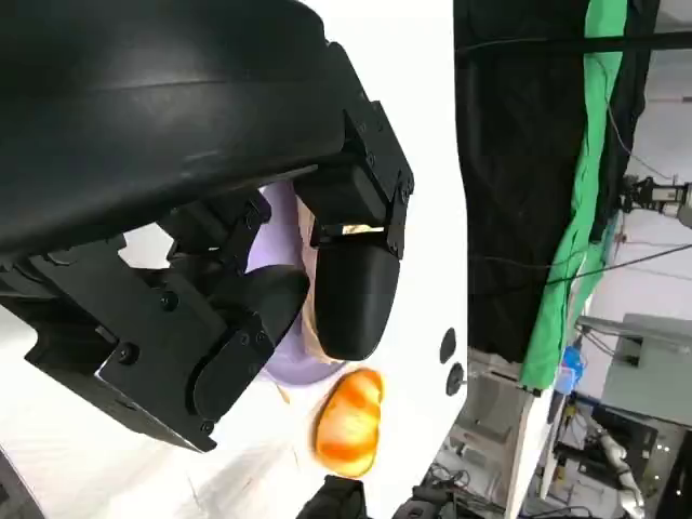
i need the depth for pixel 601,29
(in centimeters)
70.2 centimeters
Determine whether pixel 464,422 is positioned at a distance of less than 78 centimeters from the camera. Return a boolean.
false
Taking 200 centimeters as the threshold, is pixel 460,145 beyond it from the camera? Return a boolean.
false
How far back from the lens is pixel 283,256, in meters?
0.311 meters
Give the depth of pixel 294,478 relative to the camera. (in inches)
14.9 inches
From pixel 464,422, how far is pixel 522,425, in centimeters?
32.7 centimeters
